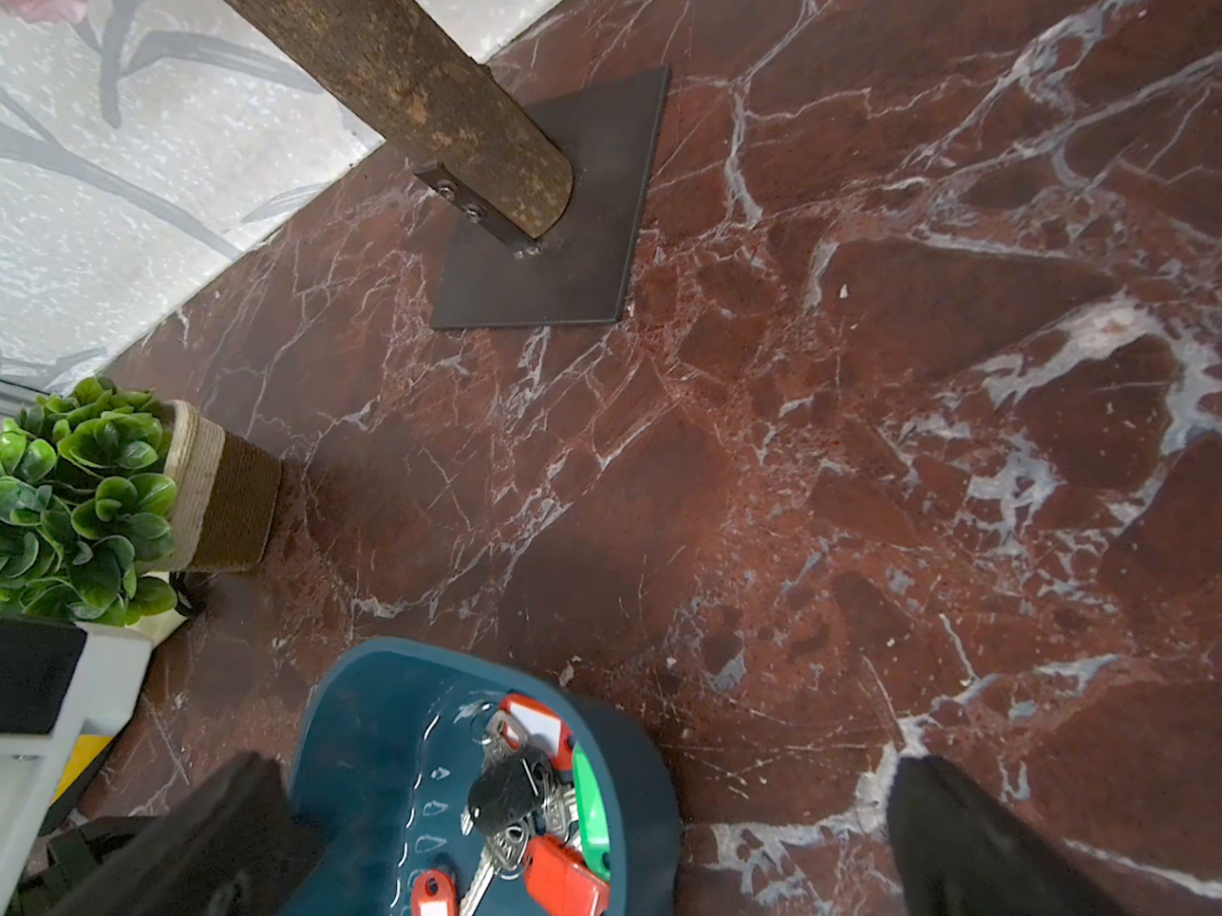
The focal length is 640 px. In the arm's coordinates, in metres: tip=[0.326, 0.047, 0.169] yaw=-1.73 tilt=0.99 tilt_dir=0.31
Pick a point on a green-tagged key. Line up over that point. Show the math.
Green-tagged key: at (589, 834)
Going straight down, the gripper lands at: (854, 728)
Offset right in the image ≈ -0.104 m
Offset up in the image ≈ -0.039 m
Image right, in the arm's axes = (cos(yaw), sin(yaw)) = (cos(-1.73), sin(-1.73)) = (-0.159, -0.987)
Image up, in the arm's axes = (-sin(yaw), cos(yaw)) = (0.987, -0.159)
Move = offset right * image right + offset up * image up = -0.104 * (-0.159, -0.987) + (-0.039) * (0.987, -0.159) = (-0.022, 0.109) m
New position = tip + move = (0.326, 0.047) + (-0.022, 0.109) = (0.304, 0.156) m
Distance to move = sqrt((-0.022)^2 + 0.109^2) = 0.111 m
Lined up before moving (within 0.02 m)? 0.111 >= 0.02, so no
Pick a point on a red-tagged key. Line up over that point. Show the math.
Red-tagged key: at (563, 887)
Going straight down, the gripper lands at: (854, 728)
Offset right in the image ≈ -0.117 m
Offset up in the image ≈ -0.057 m
Image right, in the arm's axes = (cos(yaw), sin(yaw)) = (cos(-1.73), sin(-1.73)) = (-0.159, -0.987)
Image up, in the arm's axes = (-sin(yaw), cos(yaw)) = (0.987, -0.159)
Move = offset right * image right + offset up * image up = -0.117 * (-0.159, -0.987) + (-0.057) * (0.987, -0.159) = (-0.038, 0.125) m
New position = tip + move = (0.326, 0.047) + (-0.038, 0.125) = (0.288, 0.172) m
Distance to move = sqrt((-0.038)^2 + 0.125^2) = 0.131 m
Lined up before moving (within 0.02 m)? 0.131 >= 0.02, so no
